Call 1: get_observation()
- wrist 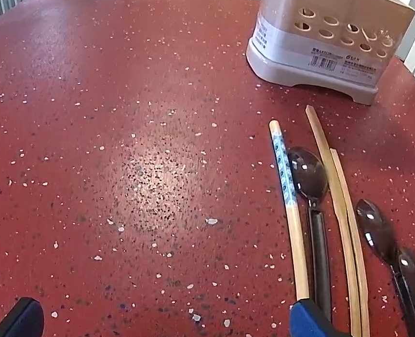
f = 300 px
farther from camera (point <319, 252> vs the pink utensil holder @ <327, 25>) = The pink utensil holder @ <327, 25>.
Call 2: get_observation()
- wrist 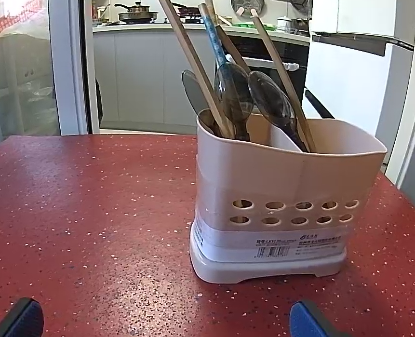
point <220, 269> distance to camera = 23.6 centimeters.
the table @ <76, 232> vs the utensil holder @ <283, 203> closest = The utensil holder.
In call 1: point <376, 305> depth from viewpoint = 14.7 centimeters.
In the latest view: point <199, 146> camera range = 21.0 centimeters.
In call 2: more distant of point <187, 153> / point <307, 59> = Point <307, 59>.
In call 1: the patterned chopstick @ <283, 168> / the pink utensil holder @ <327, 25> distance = 15.3 centimeters.
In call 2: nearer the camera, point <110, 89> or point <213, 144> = Point <213, 144>.
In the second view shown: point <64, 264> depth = 24.4 centimeters.
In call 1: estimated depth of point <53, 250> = 13.8 centimeters.
